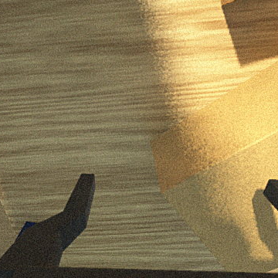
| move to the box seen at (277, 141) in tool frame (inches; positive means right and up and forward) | (+2.2, +0.7, +0.7) |
